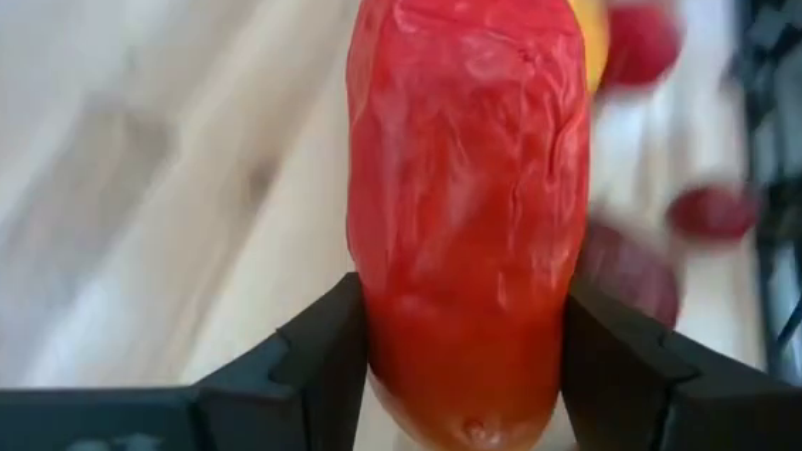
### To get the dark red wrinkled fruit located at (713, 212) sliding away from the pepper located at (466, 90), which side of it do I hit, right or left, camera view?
left

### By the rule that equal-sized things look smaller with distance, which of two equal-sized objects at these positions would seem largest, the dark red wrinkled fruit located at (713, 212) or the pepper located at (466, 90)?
the pepper

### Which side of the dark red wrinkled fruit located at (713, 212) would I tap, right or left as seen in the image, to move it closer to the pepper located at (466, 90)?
right

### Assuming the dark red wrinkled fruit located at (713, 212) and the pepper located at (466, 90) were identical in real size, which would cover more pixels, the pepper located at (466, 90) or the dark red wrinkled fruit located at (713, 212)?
the pepper

